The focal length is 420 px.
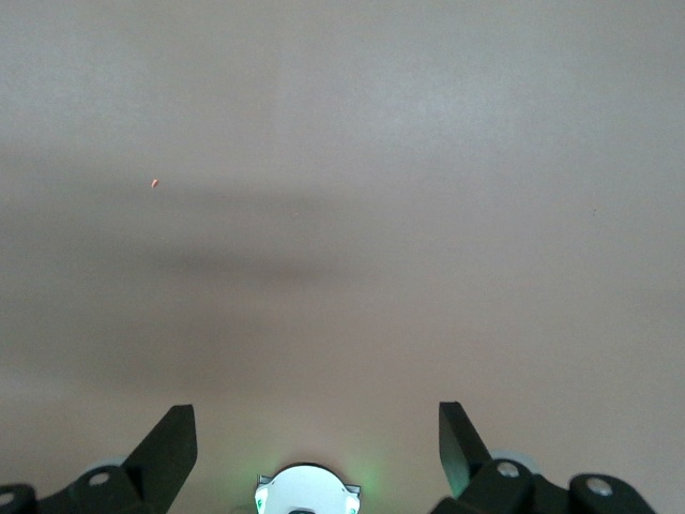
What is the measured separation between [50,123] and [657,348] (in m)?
0.977

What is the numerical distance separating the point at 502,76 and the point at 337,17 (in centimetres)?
23.2

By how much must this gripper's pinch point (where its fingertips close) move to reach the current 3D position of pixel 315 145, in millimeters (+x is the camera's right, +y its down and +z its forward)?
(-31, -220, 419)

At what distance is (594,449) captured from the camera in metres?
0.700

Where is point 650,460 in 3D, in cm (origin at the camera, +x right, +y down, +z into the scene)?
(52.1, 34.6, 70.2)

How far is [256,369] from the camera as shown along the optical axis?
0.683 metres

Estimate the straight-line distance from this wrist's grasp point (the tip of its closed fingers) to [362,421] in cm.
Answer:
58.3

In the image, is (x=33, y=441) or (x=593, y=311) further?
(x=33, y=441)

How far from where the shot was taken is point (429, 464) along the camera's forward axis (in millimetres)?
722

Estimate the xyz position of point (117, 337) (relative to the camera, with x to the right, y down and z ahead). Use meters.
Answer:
(-0.376, 0.130, 0.678)

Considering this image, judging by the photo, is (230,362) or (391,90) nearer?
(391,90)

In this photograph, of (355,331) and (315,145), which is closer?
(315,145)

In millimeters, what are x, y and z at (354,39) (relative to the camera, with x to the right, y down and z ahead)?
(13, -290, 544)

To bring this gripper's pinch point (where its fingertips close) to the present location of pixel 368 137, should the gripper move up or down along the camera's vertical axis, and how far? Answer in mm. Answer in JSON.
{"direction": "up", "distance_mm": 229}

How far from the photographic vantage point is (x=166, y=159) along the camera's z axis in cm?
59.7

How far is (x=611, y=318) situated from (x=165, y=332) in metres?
0.707

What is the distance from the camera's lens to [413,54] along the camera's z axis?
54.6cm

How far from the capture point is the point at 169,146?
1.941ft

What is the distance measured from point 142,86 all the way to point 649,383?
35.24 inches

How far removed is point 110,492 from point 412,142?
547 millimetres

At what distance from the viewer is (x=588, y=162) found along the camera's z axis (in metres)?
0.575

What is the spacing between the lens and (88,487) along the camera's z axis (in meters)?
0.099

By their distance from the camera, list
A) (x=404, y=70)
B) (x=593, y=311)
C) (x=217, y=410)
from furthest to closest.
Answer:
(x=217, y=410), (x=593, y=311), (x=404, y=70)

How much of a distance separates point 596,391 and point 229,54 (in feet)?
2.493

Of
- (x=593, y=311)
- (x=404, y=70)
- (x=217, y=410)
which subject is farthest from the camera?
(x=217, y=410)

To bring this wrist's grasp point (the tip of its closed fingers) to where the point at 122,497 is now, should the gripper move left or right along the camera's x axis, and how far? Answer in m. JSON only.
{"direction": "left", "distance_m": 0.041}

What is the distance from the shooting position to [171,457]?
0.129m
